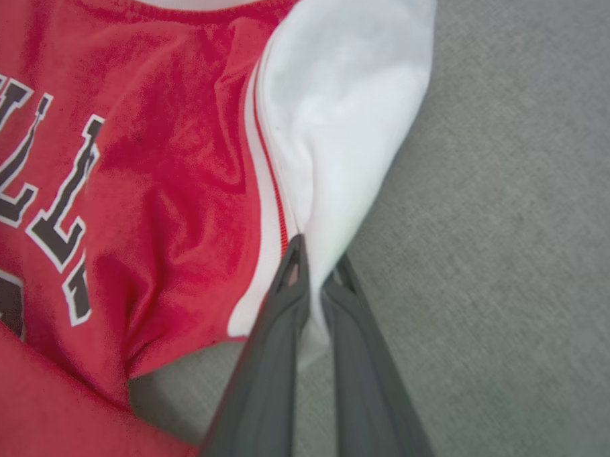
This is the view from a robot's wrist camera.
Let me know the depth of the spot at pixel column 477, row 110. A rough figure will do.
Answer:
15 cm from the camera.
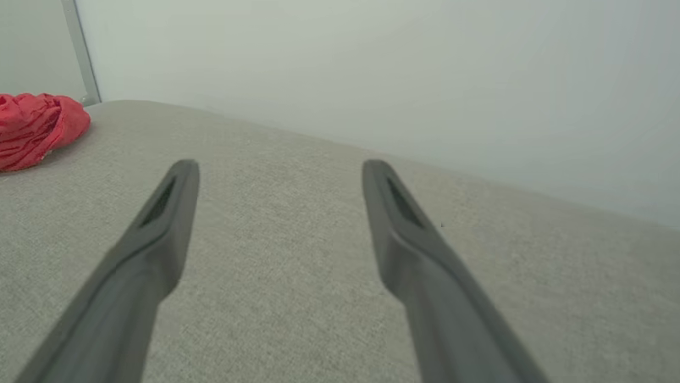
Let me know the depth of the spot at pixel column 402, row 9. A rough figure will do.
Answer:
55 cm from the camera.
